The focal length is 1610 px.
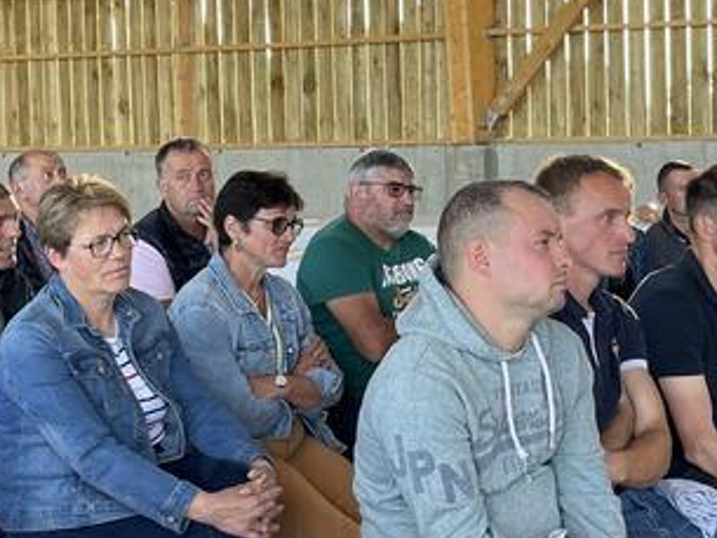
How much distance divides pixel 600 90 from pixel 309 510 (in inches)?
376

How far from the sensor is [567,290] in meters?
3.91

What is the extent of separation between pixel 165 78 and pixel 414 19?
115 inches

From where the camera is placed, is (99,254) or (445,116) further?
(445,116)

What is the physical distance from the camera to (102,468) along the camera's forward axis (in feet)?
12.7

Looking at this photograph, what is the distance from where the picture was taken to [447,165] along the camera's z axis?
46.5ft

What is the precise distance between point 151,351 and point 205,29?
12003mm

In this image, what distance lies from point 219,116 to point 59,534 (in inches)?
477

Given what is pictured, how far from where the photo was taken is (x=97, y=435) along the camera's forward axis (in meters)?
3.92

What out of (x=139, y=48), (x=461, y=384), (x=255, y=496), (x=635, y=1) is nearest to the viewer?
(x=461, y=384)

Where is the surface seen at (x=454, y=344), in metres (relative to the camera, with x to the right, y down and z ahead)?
(0.19, 0.14, 3.10)

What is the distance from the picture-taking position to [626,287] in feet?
21.6

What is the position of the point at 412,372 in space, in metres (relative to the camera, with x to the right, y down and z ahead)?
(0.10, 0.19, 3.06)

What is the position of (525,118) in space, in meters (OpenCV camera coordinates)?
(1.45, -1.31, 13.96)

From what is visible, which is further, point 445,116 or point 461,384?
point 445,116

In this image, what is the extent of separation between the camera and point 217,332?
4691 millimetres

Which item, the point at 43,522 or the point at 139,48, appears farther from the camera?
the point at 139,48

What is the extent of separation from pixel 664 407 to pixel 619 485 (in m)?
0.31

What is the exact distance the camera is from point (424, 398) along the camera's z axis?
3032 millimetres

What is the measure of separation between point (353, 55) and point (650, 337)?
1115 centimetres

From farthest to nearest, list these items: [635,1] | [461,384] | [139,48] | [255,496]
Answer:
[139,48] → [635,1] → [255,496] → [461,384]

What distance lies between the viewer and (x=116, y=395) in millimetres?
4108

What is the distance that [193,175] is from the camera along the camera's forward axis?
627 cm
